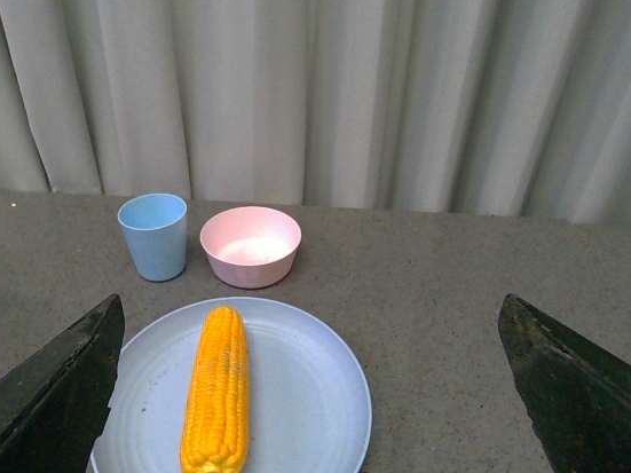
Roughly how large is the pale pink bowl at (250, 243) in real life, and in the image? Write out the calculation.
Physical span ≈ 11.2 cm
Edges: (203, 247), (297, 247)
Apparent span = 297 - 203 = 94 px
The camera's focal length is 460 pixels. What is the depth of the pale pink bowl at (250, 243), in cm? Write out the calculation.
Depth = focal length × physical span / apparent span = 460 × 11.2 / 94 = 54.8 cm
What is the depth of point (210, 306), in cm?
46.2
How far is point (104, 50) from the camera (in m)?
0.572
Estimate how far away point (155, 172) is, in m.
0.678
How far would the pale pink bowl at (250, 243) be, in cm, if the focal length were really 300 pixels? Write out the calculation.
Depth = focal length × physical span / apparent span = 300 × 11.2 / 94 = 35.7 cm
